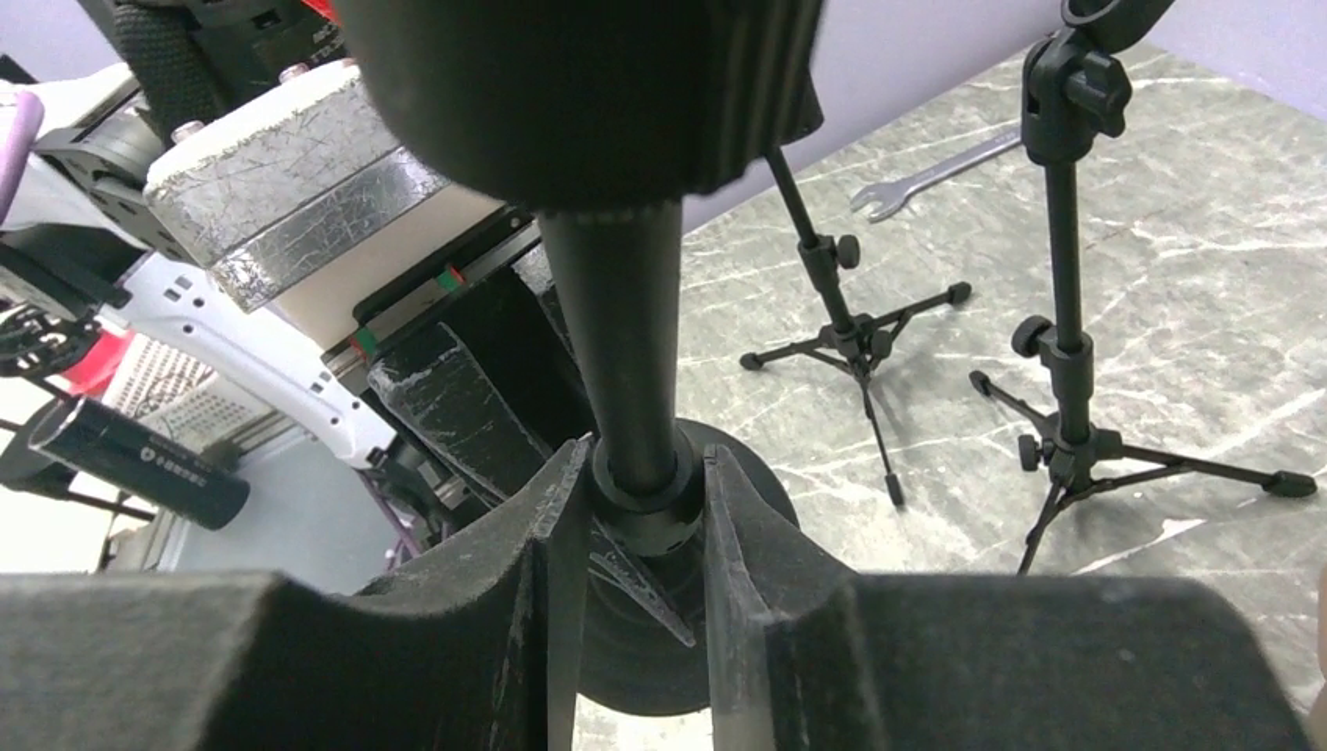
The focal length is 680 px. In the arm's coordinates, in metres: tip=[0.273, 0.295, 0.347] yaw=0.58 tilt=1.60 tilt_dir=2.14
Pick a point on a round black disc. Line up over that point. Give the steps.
Round black disc: pixel (642, 673)
Where the gripper would land: below the picture
Gap right in the picture ≈ -0.053 m
Gap up in the picture ≈ -0.008 m, after correcting for the viewing angle (in raw pixels, the point is above the landing spot)
Picture right, in the arm's axes = (cos(yaw), sin(yaw)) = (cos(0.58), sin(0.58)) = (0.836, 0.548)
Picture up, in the arm's axes = (-sin(yaw), cos(yaw)) = (-0.548, 0.836)
Move = gap right · picture right + gap up · picture up = -0.053 · (0.836, 0.548) + (-0.008) · (-0.548, 0.836) = (-0.040, -0.036) m
Target = tip + move = (0.273, 0.295) + (-0.040, -0.036) = (0.233, 0.259) m
Distance to move = √((-0.040)² + (-0.036)²) = 0.054 m
Lined up already (within 0.02 m)? 0.054 ≥ 0.02, so no
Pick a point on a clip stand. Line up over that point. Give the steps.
Clip stand: pixel (1075, 82)
Where the gripper would land: below the picture
Gap right in the picture ≈ 0.130 m
Gap up in the picture ≈ 0.123 m
Picture right, in the arm's axes = (cos(yaw), sin(yaw)) = (cos(0.58), sin(0.58)) = (0.836, 0.548)
Picture up, in the arm's axes = (-sin(yaw), cos(yaw)) = (-0.548, 0.836)
Move = gap right · picture right + gap up · picture up = 0.130 · (0.836, 0.548) + 0.123 · (-0.548, 0.836) = (0.041, 0.174) m
Target = tip + move = (0.273, 0.295) + (0.041, 0.174) = (0.314, 0.469) m
Distance to move = √(0.041² + 0.174²) = 0.179 m
Lined up already (within 0.02 m)? 0.179 ≥ 0.02, so no
